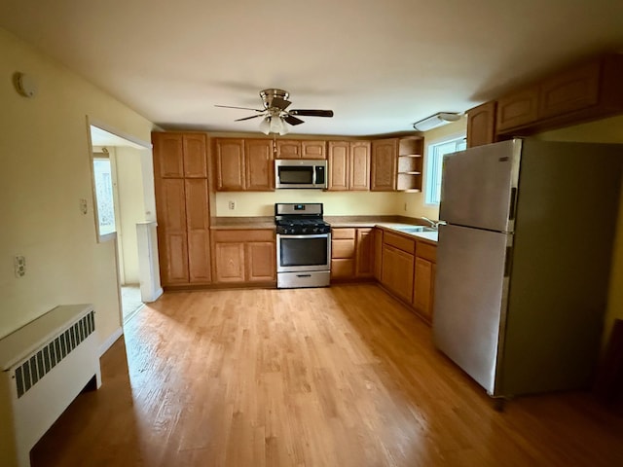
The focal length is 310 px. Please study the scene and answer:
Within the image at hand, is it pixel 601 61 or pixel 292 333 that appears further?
pixel 292 333

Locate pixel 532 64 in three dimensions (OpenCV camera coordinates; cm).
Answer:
(144, -109, 202)

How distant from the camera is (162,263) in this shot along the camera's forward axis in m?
4.11

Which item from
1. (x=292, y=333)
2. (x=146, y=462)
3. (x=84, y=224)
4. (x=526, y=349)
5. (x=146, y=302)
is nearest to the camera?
(x=146, y=462)

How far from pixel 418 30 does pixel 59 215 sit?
2.48 metres

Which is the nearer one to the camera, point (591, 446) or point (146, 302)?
point (591, 446)

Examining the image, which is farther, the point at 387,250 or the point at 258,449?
the point at 387,250

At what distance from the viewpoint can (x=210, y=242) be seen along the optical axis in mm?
4188

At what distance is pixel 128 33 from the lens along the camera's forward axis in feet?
5.44

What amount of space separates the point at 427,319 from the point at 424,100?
2.15 m

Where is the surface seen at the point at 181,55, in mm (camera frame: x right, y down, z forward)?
(-804, -1099, 1928)

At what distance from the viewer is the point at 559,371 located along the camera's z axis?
2.05m

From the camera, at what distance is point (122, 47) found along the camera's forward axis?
1818 millimetres

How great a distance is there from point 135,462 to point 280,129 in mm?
2517

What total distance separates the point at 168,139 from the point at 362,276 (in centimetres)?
320

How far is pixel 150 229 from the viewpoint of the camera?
375 cm

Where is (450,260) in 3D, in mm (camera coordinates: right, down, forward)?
(1067, 206, 2396)

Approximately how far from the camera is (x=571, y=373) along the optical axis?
2070 millimetres

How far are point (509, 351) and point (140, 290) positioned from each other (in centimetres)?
404

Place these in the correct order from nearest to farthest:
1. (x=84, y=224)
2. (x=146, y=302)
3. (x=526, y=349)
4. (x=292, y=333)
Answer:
(x=526, y=349)
(x=84, y=224)
(x=292, y=333)
(x=146, y=302)

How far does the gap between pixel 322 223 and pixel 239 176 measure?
1332mm

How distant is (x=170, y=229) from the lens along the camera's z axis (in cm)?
407

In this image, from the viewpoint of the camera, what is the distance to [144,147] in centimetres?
360
